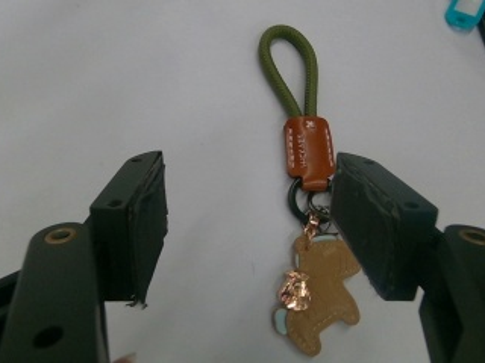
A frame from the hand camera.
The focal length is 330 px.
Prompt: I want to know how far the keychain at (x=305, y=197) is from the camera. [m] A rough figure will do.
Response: The keychain at (x=305, y=197) sits about 0.18 metres away.

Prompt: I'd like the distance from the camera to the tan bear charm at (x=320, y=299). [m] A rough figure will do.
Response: I'd say 0.16 metres.

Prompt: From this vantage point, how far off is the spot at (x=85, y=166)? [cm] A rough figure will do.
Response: Estimated at 16 centimetres.

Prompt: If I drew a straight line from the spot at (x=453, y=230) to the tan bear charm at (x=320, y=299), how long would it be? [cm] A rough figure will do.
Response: Estimated: 10 centimetres.

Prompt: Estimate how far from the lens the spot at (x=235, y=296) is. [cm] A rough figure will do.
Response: The spot at (x=235, y=296) sits about 16 centimetres away.

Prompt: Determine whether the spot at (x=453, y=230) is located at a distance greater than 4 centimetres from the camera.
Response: Yes

